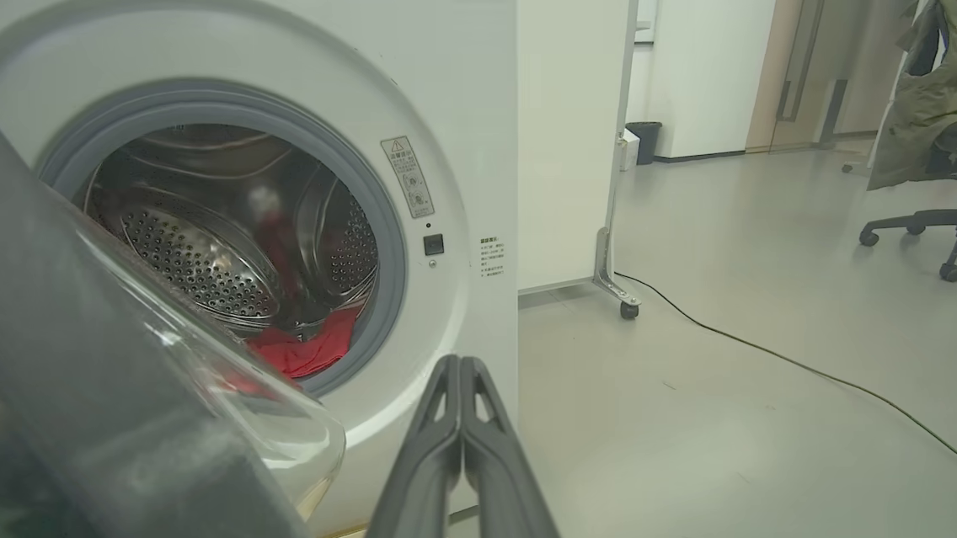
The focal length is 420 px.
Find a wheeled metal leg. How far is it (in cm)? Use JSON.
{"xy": [601, 276], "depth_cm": 123.6}
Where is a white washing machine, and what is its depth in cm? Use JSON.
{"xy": [369, 82], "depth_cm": 33.8}
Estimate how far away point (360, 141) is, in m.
0.36
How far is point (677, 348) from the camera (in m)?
1.00
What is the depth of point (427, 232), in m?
0.42
